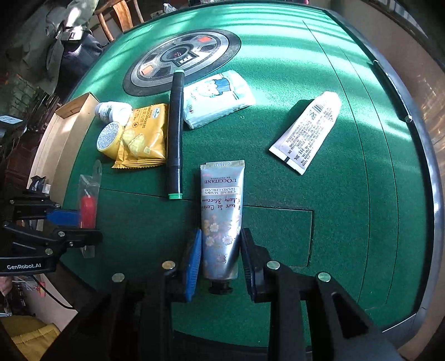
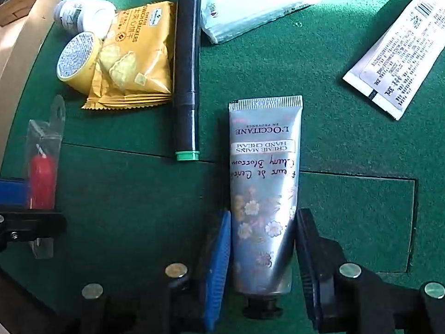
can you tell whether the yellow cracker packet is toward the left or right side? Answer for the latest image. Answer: left
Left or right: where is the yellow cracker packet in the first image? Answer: left
